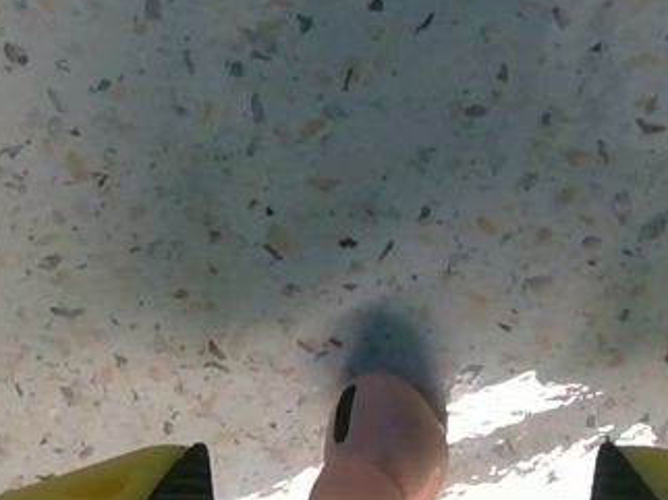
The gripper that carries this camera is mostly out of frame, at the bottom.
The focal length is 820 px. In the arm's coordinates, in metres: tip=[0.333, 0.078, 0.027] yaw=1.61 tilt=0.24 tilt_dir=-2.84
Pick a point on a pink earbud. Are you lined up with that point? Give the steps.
Pink earbud: pixel (378, 482)
Spot straight below the gripper: (401, 477)
Gap right in the picture ≈ -0.003 m
Gap up in the picture ≈ 0.000 m
Picture right, in the arm's axes = (cos(yaw), sin(yaw)) = (cos(1.61), sin(1.61)) = (-0.039, 0.999)
Picture up, in the arm's axes = (-sin(yaw), cos(yaw)) = (-0.999, -0.039)
Move = gap right × picture right + gap up × picture up = -0.003 × (-0.039, 0.999) + 0.000 × (-0.999, -0.039) = (0.000, -0.003) m
Target = tip + move = (0.333, 0.078) + (0.000, -0.003) = (0.333, 0.075) m
Length of the move = √(0.000² + (-0.003)²) = 0.003 m
Lined up (within 0.02 m)? 0.003 < 0.02, so yes
